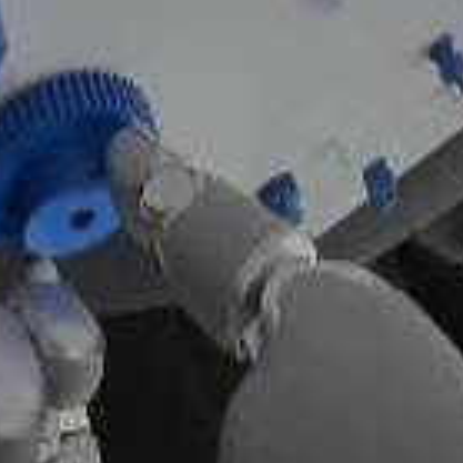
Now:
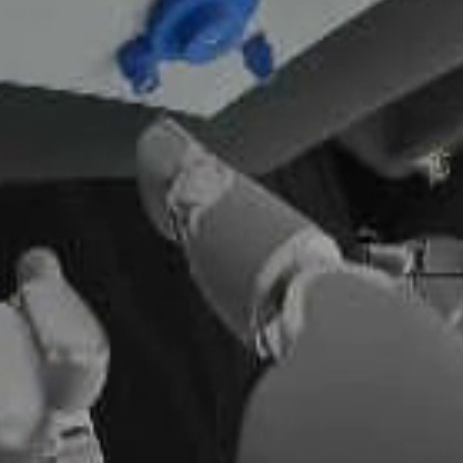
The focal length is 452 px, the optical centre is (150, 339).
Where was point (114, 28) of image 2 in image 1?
[261, 166]
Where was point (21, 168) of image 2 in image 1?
[139, 296]
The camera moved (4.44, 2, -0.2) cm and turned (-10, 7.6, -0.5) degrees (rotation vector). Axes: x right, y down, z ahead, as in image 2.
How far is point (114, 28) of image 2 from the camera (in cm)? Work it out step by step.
Match in image 1: (261, 166)
Lens distortion: too large to triangulate
Depth by eye ≈ 19.9 cm
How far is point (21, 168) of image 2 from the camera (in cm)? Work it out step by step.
Match in image 1: (139, 296)
Lens distortion: too large to triangulate
Depth by eye ≈ 31.6 cm
